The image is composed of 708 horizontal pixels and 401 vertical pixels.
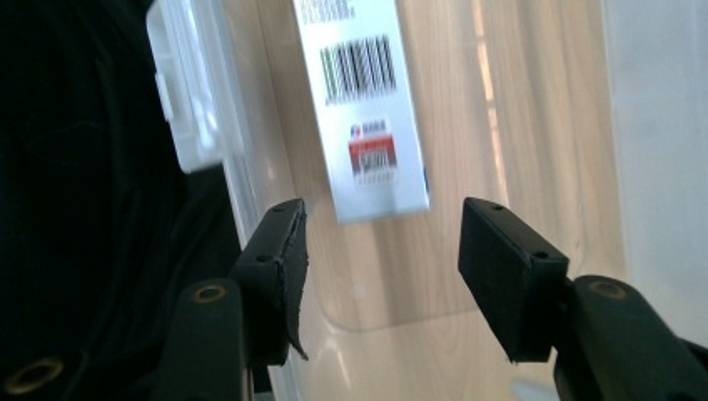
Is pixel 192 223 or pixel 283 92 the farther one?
pixel 192 223

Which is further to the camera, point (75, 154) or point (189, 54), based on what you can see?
point (75, 154)

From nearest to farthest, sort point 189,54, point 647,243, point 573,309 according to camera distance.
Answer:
1. point 573,309
2. point 189,54
3. point 647,243

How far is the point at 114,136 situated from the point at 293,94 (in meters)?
0.118

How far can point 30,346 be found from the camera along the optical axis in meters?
0.218

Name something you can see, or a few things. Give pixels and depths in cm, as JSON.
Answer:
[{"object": "carton", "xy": [359, 101], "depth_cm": 12.8}]

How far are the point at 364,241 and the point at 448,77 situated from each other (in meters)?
0.111

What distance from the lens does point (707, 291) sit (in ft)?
0.782

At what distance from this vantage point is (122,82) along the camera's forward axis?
236mm

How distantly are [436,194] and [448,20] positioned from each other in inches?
4.06

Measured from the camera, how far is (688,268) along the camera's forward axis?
236mm

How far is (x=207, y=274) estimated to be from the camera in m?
0.277

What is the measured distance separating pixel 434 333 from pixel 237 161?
17.5 cm

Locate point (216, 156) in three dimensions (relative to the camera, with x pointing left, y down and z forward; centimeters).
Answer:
(5.1, -1.7, 13.5)

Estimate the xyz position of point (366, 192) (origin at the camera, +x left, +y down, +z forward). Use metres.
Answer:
(-0.005, -0.003, 0.132)

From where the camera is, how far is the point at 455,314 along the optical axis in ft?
0.768

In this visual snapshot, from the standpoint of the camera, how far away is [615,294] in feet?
0.217

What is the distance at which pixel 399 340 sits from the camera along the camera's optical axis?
9.24 inches
